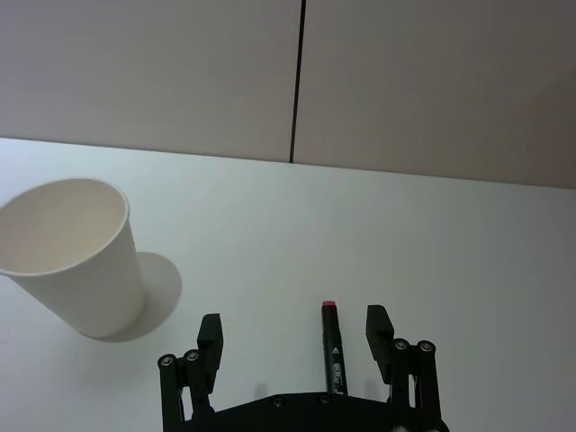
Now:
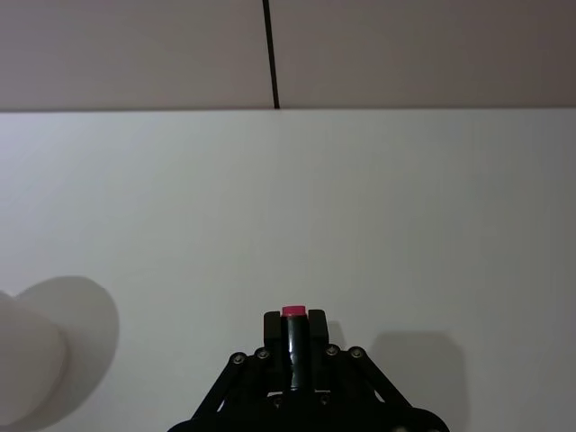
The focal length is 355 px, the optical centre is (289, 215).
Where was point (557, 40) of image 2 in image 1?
[461, 156]
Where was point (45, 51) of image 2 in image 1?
[131, 131]
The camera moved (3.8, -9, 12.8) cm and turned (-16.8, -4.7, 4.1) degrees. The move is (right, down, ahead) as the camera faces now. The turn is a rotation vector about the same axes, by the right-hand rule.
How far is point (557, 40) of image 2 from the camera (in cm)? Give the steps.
Same point in image 1: (461, 156)
Lens distortion: small
Corrected for the turn = (461, 156) rotated by (16.8, 4.7, -4.1) degrees = (511, 18)
Parallax in x = 511 − 557 = -46 px
Pixels from centre = 511 − 289 = 222 px
Depth = (focal length × move right − pixels from centre × move ahead) / parallax = (355 × 3.8 − 222 × 12.8) / (-46) = (1349 − 2841.6) / (-46) = -1492.6 / (-46) = 32.4 cm
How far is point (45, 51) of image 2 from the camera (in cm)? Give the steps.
Same point in image 1: (131, 131)
Lens distortion: small
Corrected for the turn = (131, 131) rotated by (16.8, 4.7, -4.1) degrees = (139, 27)
Parallax in x = 139 − 45 = 94 px
Pixels from centre = 139 − 289 = -150 px
Depth = (focal length × move right − pixels from centre × move ahead) / parallax = (355 × 3.8 − (-150) × 12.8) / 94 = (1349 − (-1920)) / 94 = 3269 / 94 = 34.8 cm
